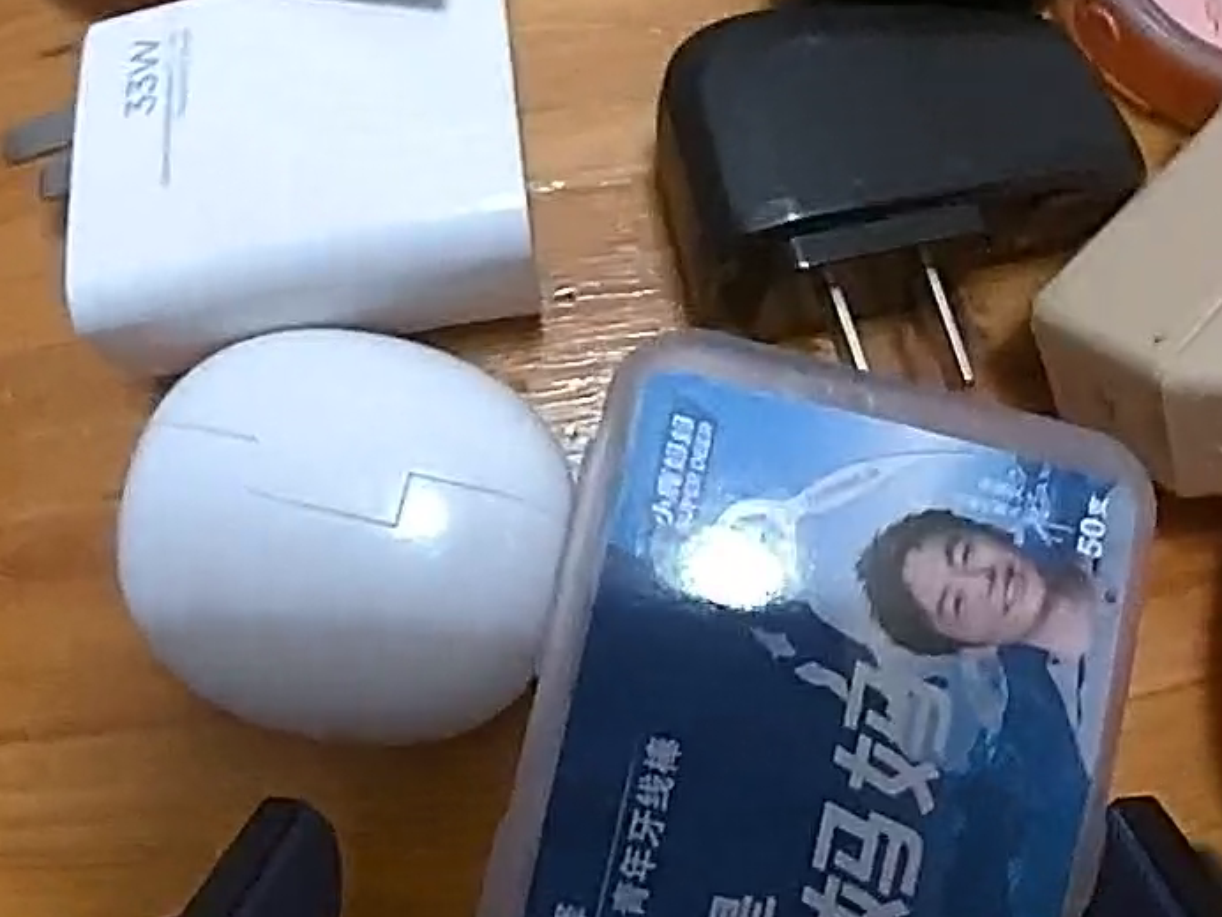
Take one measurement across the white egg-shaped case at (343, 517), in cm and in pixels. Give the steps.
Actual size ~ 4.4 cm
Endpoints: (297, 734), (382, 336)
Size in pixels = sqrt((382 - 297)**2 + (734 - 336)**2) = 407 px
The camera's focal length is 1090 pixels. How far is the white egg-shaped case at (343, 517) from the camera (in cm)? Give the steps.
Distance = focal length * actual size / size in pixels = 1090 * 4.4 / 407 = 11.8 cm
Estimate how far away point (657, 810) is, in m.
0.10
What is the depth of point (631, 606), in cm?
9.9
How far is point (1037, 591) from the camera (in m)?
0.10
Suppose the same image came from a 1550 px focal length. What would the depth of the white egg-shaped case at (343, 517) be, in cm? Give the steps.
Distance = focal length * actual size / size in pixels = 1550 * 4.4 / 407 = 16.8 cm
